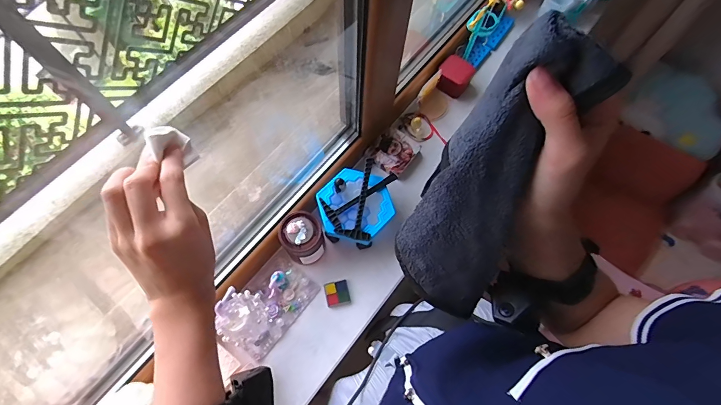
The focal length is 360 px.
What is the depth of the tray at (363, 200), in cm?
62.9
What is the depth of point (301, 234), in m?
0.56
